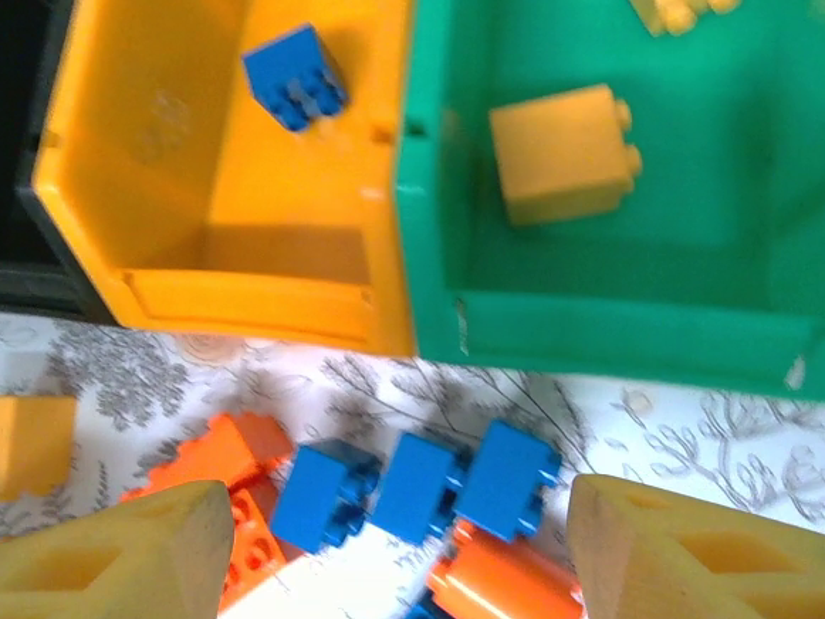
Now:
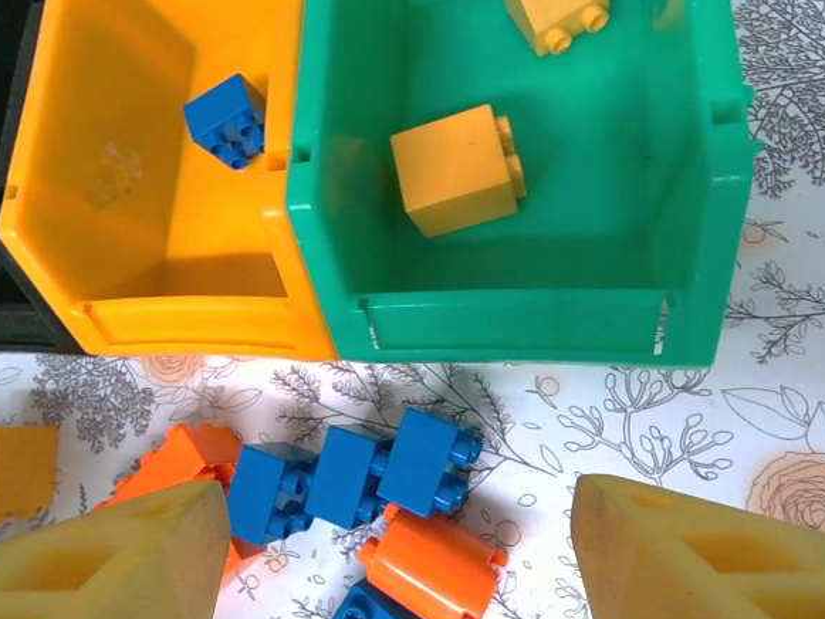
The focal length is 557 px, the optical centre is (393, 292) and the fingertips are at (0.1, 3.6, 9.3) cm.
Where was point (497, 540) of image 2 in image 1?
[570, 563]
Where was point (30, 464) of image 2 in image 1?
[46, 438]
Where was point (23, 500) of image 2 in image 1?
[37, 476]
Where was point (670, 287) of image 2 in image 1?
[814, 315]
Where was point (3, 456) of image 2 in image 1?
[18, 429]
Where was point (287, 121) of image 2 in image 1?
[395, 88]
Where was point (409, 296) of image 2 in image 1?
[514, 297]
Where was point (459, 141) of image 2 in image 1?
[571, 124]
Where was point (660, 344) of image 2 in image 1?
[800, 377]
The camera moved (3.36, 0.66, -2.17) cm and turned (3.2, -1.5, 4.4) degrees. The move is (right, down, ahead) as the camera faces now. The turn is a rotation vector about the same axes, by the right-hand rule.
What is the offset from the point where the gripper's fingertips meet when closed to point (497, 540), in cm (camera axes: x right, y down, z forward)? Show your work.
In image 1: (570, 563)
Lens distortion: small
Corrected for the turn = (570, 563) rotated by (-3.2, 1.5, -4.4) degrees = (614, 590)
Shift in x = 614 - 497 = 117 px
Pixels from centre = 614 - 393 = 221 px
Depth = (focal length * move right - pixels from centre * move ahead) / shift = (557 * 3.36 - 221 * (-2.17)) / 117 = (1871.52 - (-479.57)) / 117 = 2351.09 / 117 = 20.1 cm
Right of the camera ~ 3.8 cm
Down from the camera ~ 9.1 cm
From the fingertips = (right, down, depth) - fingertips = (3.8, 9.1, 20.1) - (0.1, 3.6, 9.3) = (3.7, 5.5, 10.8) cm
If I closed now, would that point be between the fingertips? no
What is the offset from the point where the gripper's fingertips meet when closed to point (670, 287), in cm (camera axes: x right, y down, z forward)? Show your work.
In image 1: (814, 315)
Lens distortion: small
Corrected for the turn = (814, 315) rotated by (-3.2, 1.5, -4.4) degrees = (840, 313)
Shift in x = 840 - 670 = 170 px
Pixels from centre = 840 - 393 = 447 px
Depth = (focal length * move right - pixels from centre * move ahead) / shift = (557 * 3.36 - 447 * (-2.17)) / 170 = (1871.52 - (-969.99)) / 170 = 2841.51 / 170 = 16.7 cm
Right of the camera = (x - centre x) * depth / focal length = (670 - 393) * 16.7 / 557 = 8.3 cm
Down from the camera = (y - centre y) * depth / focal length = (287 - 292) * 16.7 / 557 = -0.1 cm
From the fingertips = (right, down, depth) - fingertips = (8.3, -0.1, 16.7) - (0.1, 3.6, 9.3) = (8.2, -3.7, 7.4) cm
If I closed now, would that point be between the fingertips? no
